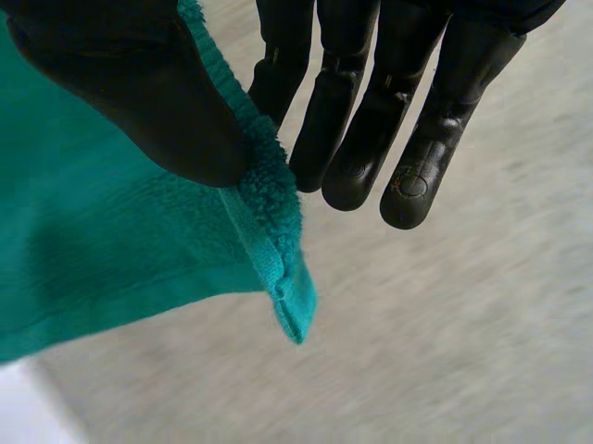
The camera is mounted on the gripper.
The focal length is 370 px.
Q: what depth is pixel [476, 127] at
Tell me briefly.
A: Looking through the camera, pixel [476, 127] is about 0.632 meters away.
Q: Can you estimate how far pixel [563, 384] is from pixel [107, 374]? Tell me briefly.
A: The direct distance between pixel [107, 374] and pixel [563, 384] works out to 0.780 meters.
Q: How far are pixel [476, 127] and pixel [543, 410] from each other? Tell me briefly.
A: distance from pixel [476, 127] to pixel [543, 410] is roughly 0.517 meters
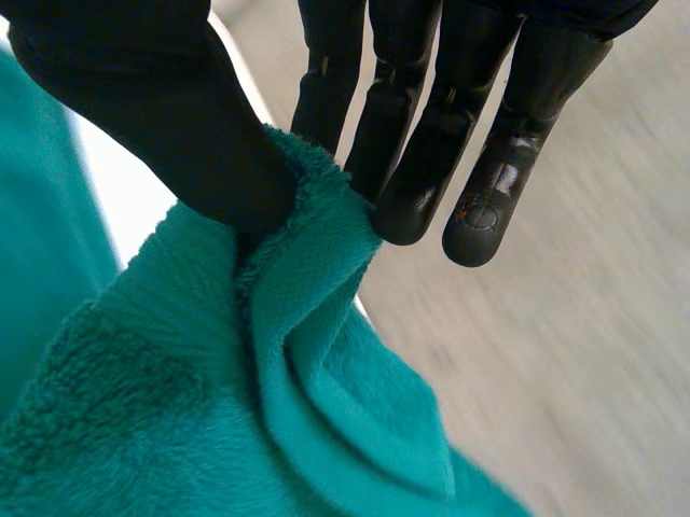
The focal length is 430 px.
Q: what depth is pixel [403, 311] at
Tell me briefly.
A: Looking through the camera, pixel [403, 311] is about 0.613 meters away.
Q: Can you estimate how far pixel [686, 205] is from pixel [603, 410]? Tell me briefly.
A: The direct distance between pixel [603, 410] and pixel [686, 205] works out to 0.253 meters.
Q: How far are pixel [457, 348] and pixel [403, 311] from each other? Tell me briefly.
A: distance from pixel [457, 348] to pixel [403, 311] is roughly 0.090 meters
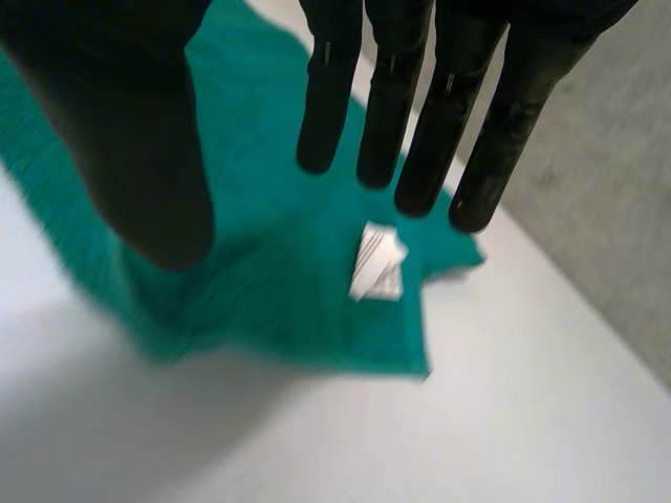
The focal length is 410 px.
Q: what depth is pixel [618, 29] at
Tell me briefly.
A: Looking through the camera, pixel [618, 29] is about 0.507 meters away.
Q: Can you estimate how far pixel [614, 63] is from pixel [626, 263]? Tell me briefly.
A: The direct distance between pixel [626, 263] and pixel [614, 63] works out to 0.259 meters.
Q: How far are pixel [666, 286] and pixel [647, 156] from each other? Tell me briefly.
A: distance from pixel [666, 286] to pixel [647, 156] is roughly 0.171 meters
